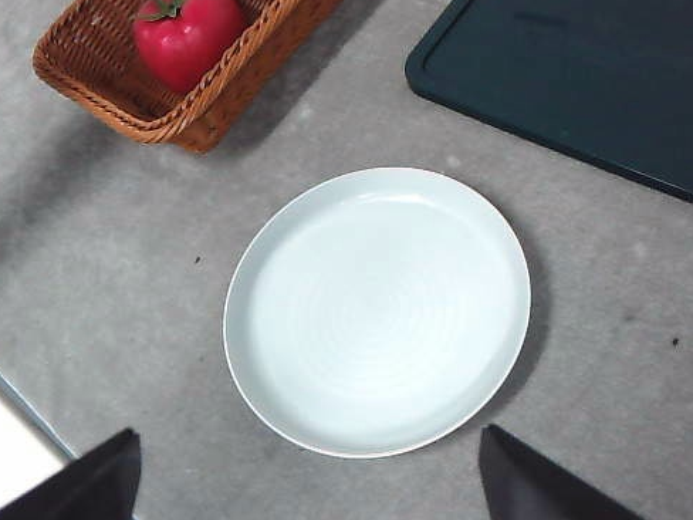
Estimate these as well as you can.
[request] Is the width of the plate above 42 cm?
1) No
2) Yes
[reply] 1
[request] Identify whichever of the tomato at pixel (182, 36) and the plate lies farther from the camera.
1) the plate
2) the tomato
[reply] 2
[request] Tell me how far into the scene the basket sits, measured from the camera.
1) 54.8 cm
2) 107.9 cm
3) 14.1 cm
4) 27.8 cm
[reply] 1
